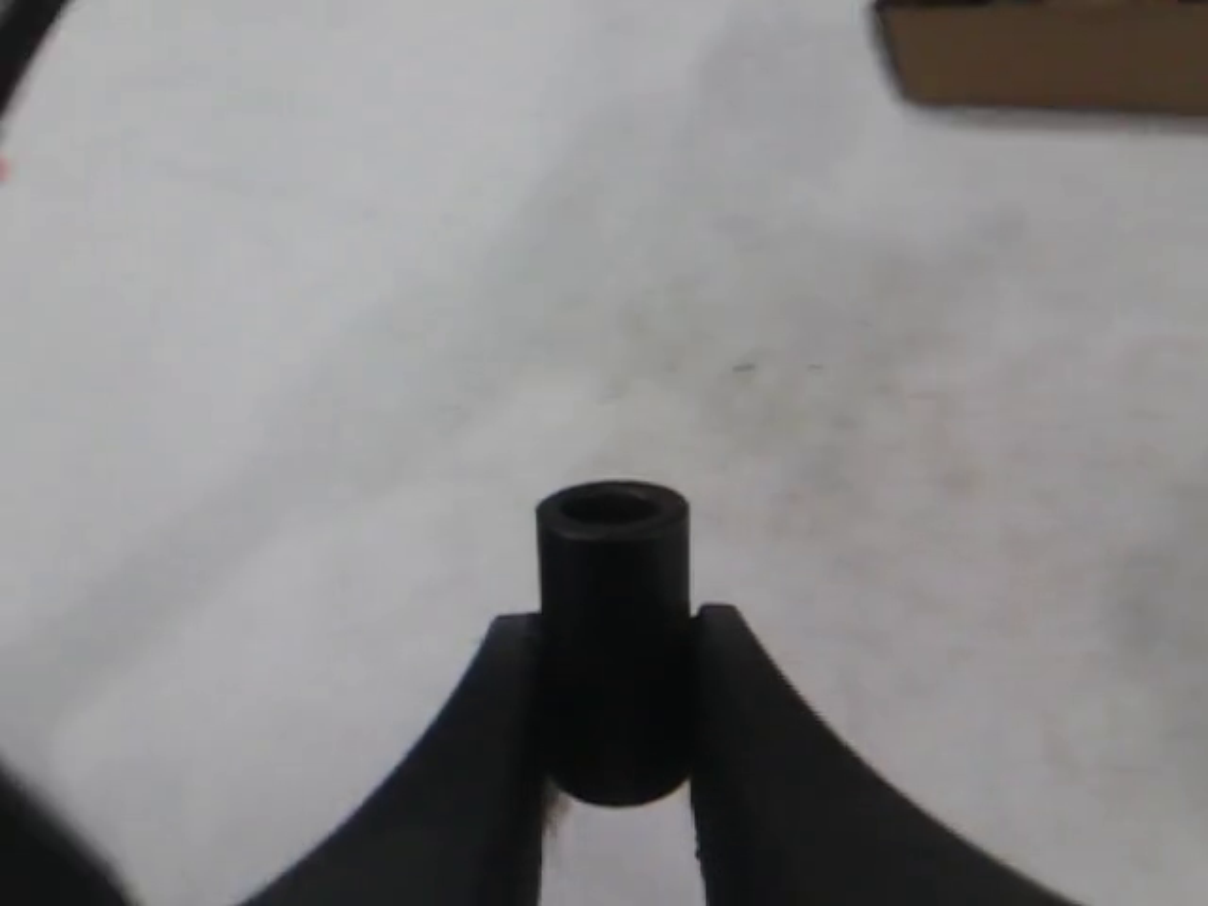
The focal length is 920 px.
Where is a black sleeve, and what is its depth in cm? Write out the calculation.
Pixel: (608, 548)
Edge pixels: (613, 482), (613, 805)
Apparent span = 805 - 482 = 323 px
Real span ≈ 3.9 cm
Distance from the camera = focal length · real span / apparent span = 920 · 3.9 / 323 = 11.1 cm
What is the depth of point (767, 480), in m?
0.345
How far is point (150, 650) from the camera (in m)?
0.409
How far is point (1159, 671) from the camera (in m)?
0.254
